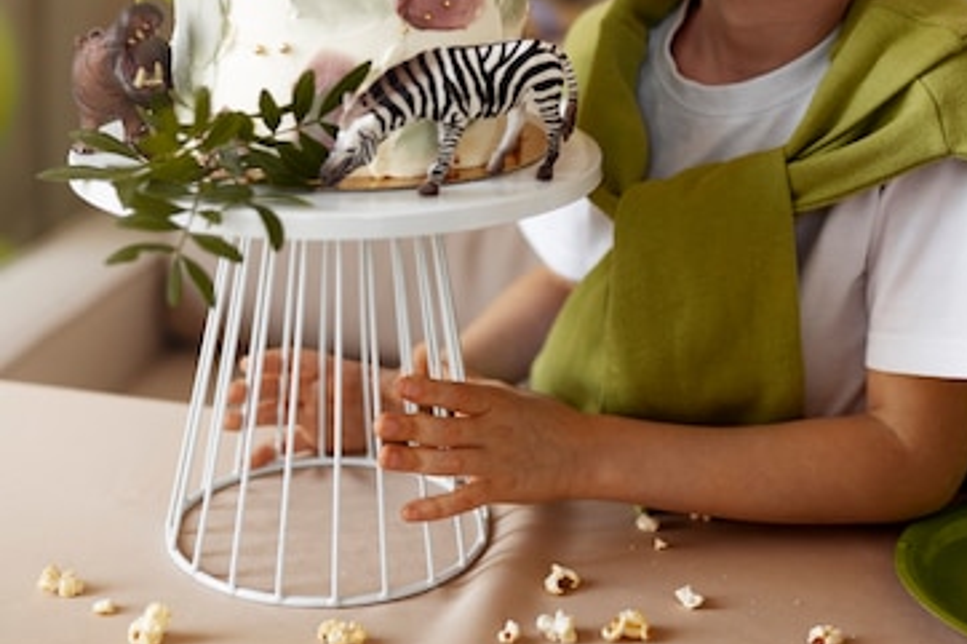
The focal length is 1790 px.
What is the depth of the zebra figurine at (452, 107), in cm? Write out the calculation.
Edge pixels: (334, 136), (576, 110)
Real size ≈ 13.5 cm
Size in the image = √((576 − 334)² + (136 − 110)²) = 243 px
Depth = focal length × real size ÷ size in the image = 1790 × 13.5 ÷ 243 = 99.4 cm
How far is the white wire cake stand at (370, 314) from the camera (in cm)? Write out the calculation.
Edge pixels: (373, 191), (373, 607)
Real size ≈ 25.9 cm
Size in the image = 607 − 191 = 416 px
Depth = focal length × real size ÷ size in the image = 1790 × 25.9 ÷ 416 = 111.4 cm
